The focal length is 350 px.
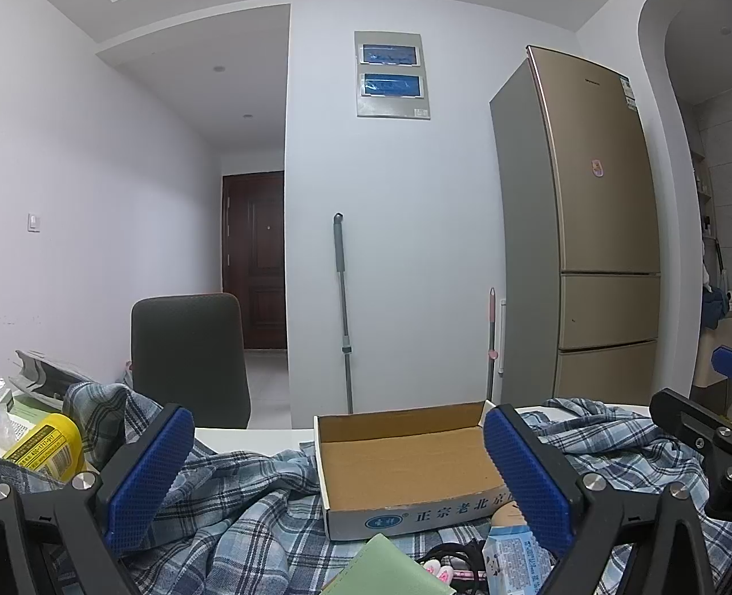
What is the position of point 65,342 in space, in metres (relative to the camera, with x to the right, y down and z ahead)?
(-1.611, 0.237, 1.363)

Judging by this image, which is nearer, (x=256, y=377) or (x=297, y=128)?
(x=297, y=128)

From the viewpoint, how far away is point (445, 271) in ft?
4.775

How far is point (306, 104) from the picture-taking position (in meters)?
1.375

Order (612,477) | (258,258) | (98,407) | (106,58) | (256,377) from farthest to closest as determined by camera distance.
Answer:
(258,258)
(256,377)
(106,58)
(612,477)
(98,407)

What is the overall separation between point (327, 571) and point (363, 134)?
4.925 feet

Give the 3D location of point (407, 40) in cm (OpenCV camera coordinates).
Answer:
(22.8, -125.1, 136.5)

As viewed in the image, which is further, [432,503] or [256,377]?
[256,377]

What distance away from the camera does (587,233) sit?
0.964m

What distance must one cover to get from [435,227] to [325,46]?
1022 mm

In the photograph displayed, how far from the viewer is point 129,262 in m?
2.061

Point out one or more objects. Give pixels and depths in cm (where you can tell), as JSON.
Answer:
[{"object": "blue plaid cloth", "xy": [237, 559], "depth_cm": 19.7}, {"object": "blue tissue pack", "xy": [517, 565], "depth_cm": 16.4}, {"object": "yellow bottle", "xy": [46, 442]}, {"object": "dark chair", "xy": [191, 359], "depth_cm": 95.1}]

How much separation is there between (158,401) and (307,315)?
2.296 ft

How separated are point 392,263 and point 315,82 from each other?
2.951ft

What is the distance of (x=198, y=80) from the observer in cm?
204.4

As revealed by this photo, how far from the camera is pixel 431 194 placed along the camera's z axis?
143.1 cm

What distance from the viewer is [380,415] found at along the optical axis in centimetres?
42.9

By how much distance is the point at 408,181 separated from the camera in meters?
1.423
